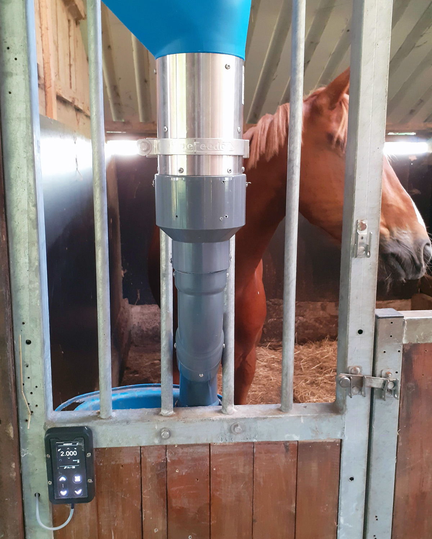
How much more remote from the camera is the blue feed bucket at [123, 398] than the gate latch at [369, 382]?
36 centimeters.
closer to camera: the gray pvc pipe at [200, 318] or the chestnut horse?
The gray pvc pipe.
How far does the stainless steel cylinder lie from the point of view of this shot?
120 centimeters.
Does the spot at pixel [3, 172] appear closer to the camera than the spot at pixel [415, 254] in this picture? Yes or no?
Yes.
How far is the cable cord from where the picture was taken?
140 centimeters.
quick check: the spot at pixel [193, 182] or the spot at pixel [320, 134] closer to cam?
The spot at pixel [193, 182].
